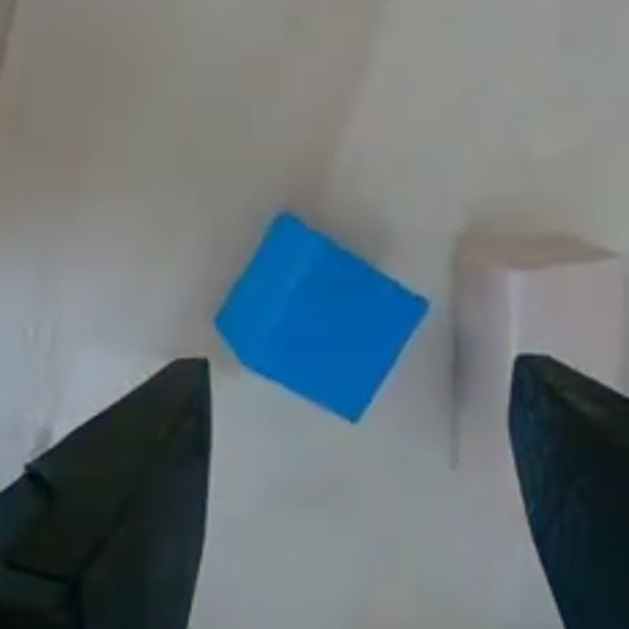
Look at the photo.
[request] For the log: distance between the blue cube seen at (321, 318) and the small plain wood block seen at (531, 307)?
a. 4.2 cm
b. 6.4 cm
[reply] b
